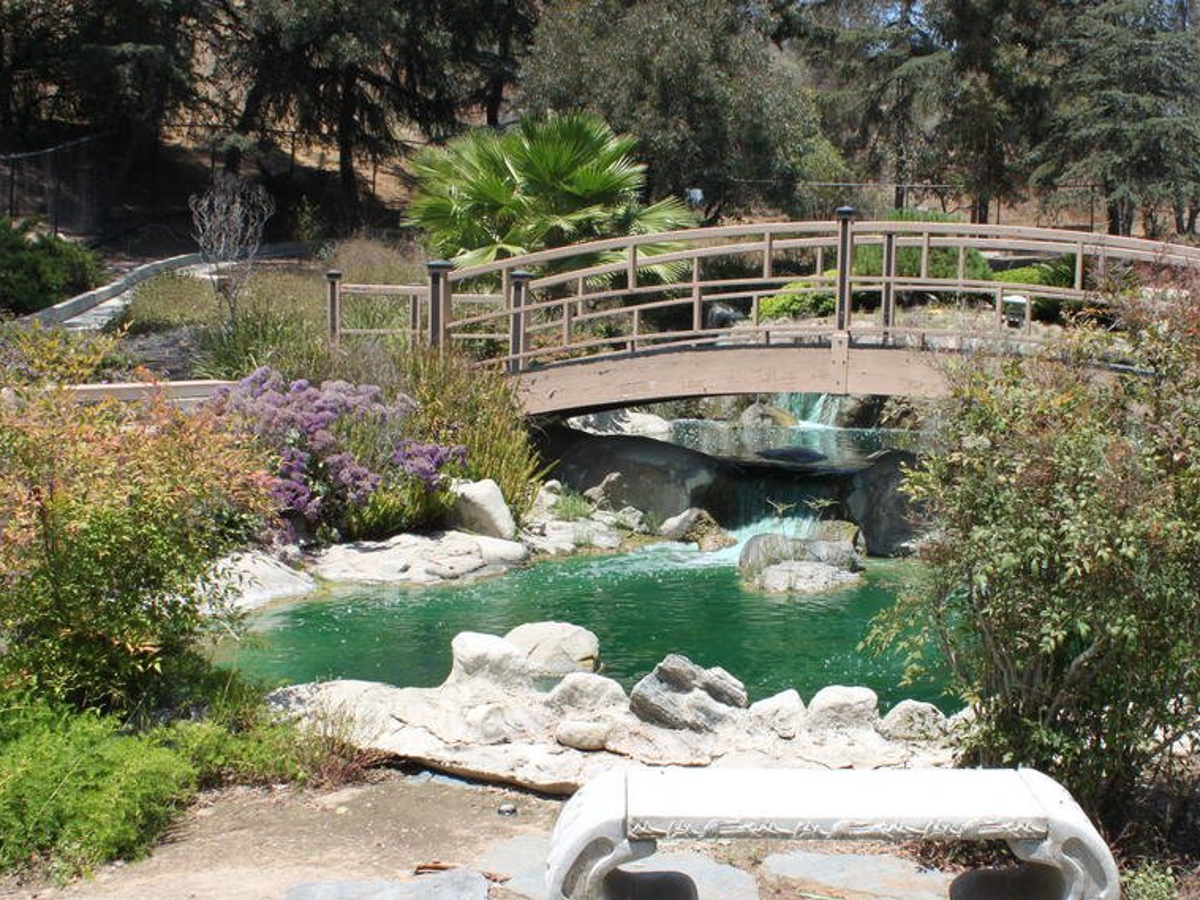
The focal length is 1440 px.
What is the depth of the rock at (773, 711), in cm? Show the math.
Edge pixels: (747, 714), (806, 714)
True size ≈ 29.9 cm
Size in the image = 806 - 747 = 59 px
Distance = focal length * true size / size in the image = 1440 * 29.9 / 59 = 729.8 cm
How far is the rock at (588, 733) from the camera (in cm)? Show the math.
Edge pixels: (554, 734), (611, 736)
True size ≈ 24.7 cm
Size in the image = sqrt((611 - 554)^2 + (736 - 734)^2) = 57 px
Distance = focal length * true size / size in the image = 1440 * 24.7 / 57 = 624.0 cm
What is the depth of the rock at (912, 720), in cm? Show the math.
Edge pixels: (880, 719), (948, 723)
True size ≈ 31.5 cm
Size in the image = sqrt((948 - 880)^2 + (723 - 719)^2) = 68 px
Distance = focal length * true size / size in the image = 1440 * 31.5 / 68 = 667.1 cm
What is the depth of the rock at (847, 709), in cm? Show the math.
Edge pixels: (806, 706), (878, 706)
True size ≈ 35.6 cm
Size in the image = 878 - 806 = 72 px
Distance = focal length * true size / size in the image = 1440 * 35.6 / 72 = 712.0 cm
